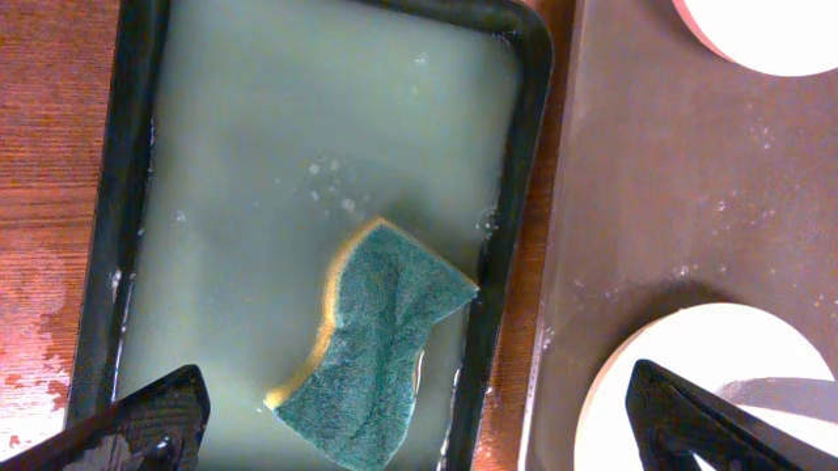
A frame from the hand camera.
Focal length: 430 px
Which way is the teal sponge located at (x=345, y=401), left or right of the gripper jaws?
It's left for the teal sponge located at (x=345, y=401).

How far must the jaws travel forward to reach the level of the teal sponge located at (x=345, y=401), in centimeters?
8.4 centimetres or so.

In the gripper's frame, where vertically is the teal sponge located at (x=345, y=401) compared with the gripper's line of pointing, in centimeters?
Jog 9.5 centimetres down.

